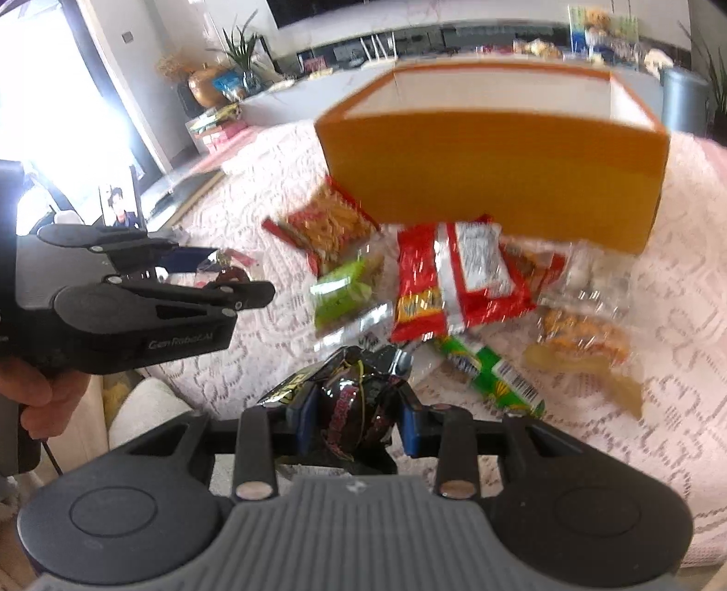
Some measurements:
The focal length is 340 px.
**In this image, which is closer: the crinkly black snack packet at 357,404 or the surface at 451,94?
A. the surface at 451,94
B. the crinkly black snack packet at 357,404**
B

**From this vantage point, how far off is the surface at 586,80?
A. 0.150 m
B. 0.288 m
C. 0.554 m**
B

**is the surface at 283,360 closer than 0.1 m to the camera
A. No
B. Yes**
A

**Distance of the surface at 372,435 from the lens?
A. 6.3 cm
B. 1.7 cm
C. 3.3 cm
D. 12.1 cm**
D

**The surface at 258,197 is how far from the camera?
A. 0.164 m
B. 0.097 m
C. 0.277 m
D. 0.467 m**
D

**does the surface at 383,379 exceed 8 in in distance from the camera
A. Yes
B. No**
B

